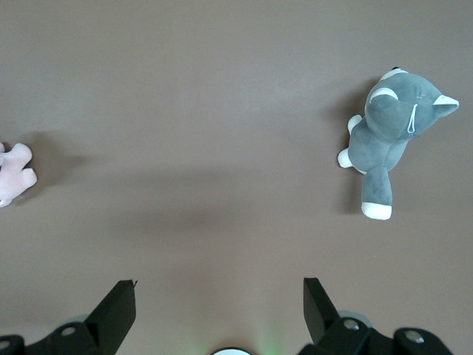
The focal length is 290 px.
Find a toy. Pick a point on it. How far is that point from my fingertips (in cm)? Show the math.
Where the fingertips would meet: at (219, 282), depth ≈ 16.4 cm
Toy: at (17, 179), depth ≈ 58.9 cm
Ahead = object depth - fingertip depth = 58.9 - 16.4 = 42.5 cm
Right of the fingertips ≈ -44.8 cm
Down from the fingertips ≈ -5.8 cm
Distance = sqrt(ahead^2 + right^2 + down^2) = sqrt(42.5^2 + (-44.8)^2 + (-5.8)^2) = 62.0 cm
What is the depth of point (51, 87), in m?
0.594
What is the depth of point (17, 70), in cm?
58.9
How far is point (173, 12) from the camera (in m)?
0.566
